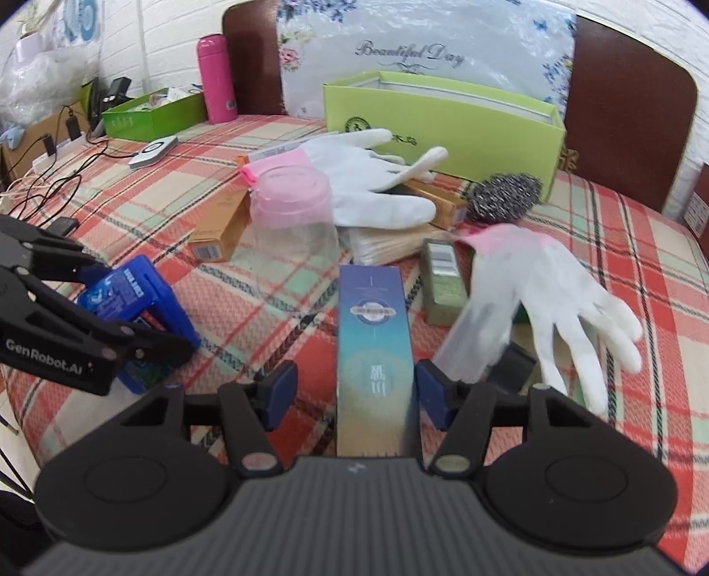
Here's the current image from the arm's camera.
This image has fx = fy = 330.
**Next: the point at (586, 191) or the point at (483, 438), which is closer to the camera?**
The point at (483, 438)

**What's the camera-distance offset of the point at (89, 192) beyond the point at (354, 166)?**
4.3 inches

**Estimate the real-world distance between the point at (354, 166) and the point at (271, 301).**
5.2 inches

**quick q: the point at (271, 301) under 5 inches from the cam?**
Nope

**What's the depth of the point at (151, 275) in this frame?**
6.2 inches

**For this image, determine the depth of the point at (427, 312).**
7.9 inches

